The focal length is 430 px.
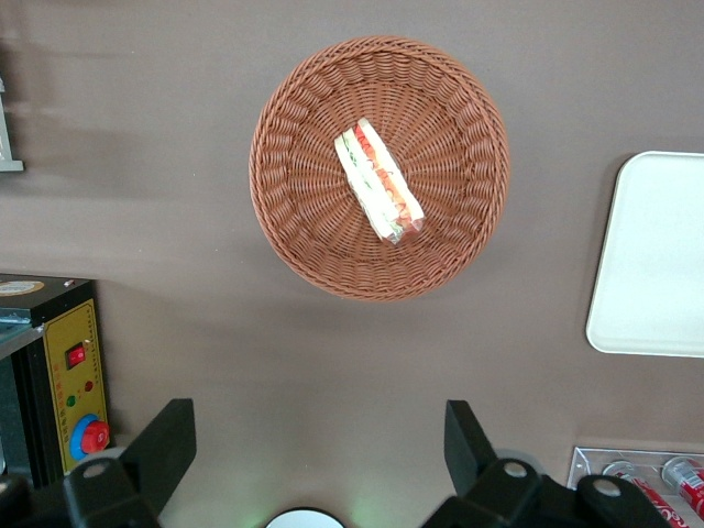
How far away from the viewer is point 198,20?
492 millimetres

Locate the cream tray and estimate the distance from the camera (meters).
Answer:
[655,253], 0.545 meters

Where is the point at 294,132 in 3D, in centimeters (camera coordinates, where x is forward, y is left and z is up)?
(50.7, 7.2, 16.3)

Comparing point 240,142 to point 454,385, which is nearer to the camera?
point 240,142

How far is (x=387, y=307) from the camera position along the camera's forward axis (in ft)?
1.90

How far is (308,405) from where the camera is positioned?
0.62 meters

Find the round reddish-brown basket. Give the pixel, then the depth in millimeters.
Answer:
[297,187], 526 millimeters

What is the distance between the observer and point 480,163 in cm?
49.4

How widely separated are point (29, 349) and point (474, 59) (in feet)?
1.97

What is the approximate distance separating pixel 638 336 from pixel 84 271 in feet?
2.49

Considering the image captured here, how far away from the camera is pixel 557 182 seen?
52.6 centimetres

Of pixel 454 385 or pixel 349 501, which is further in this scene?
pixel 349 501

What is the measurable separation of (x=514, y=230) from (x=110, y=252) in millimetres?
534

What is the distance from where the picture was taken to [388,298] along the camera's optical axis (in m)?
0.52

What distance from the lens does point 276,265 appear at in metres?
0.57

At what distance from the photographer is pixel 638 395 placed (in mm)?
600

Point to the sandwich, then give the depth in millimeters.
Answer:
[377, 182], 443 millimeters

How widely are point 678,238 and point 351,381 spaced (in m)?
0.47

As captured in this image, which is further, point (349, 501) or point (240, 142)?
point (349, 501)

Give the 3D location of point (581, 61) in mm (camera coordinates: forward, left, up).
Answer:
(490, -261, 241)
